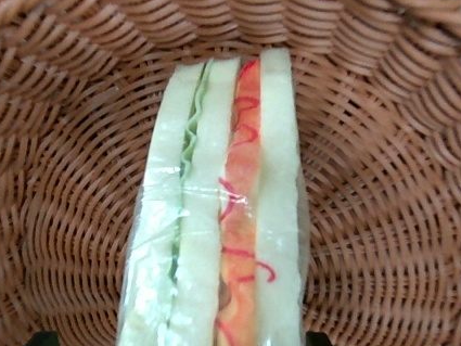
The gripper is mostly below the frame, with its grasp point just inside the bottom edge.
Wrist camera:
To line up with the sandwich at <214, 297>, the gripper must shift right.
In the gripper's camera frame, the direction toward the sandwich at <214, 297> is up.
